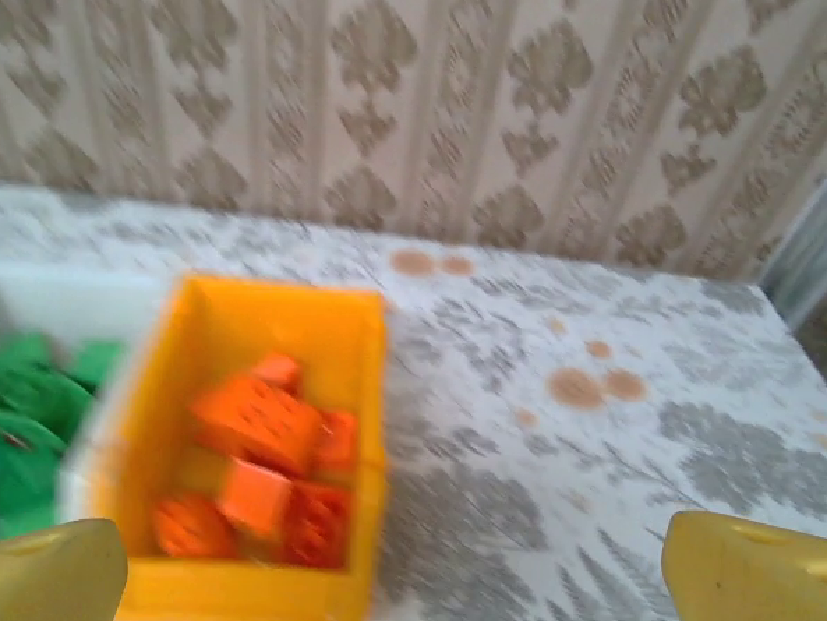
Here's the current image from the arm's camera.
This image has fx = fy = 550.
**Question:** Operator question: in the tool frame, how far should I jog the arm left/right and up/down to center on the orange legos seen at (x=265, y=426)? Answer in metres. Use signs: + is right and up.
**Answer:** (-0.065, -0.095)

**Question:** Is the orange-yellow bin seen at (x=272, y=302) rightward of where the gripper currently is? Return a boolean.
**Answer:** false

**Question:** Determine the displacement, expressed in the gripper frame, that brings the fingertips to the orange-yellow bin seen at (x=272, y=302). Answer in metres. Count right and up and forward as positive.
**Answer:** (-0.067, -0.046, 0.229)

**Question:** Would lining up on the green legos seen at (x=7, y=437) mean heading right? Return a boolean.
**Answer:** false

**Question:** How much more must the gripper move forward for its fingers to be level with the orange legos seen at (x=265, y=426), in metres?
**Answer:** 0.174

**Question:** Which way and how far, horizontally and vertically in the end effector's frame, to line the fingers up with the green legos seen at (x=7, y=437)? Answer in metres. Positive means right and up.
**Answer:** (-0.201, -0.098)

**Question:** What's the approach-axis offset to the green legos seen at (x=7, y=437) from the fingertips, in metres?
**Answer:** 0.167

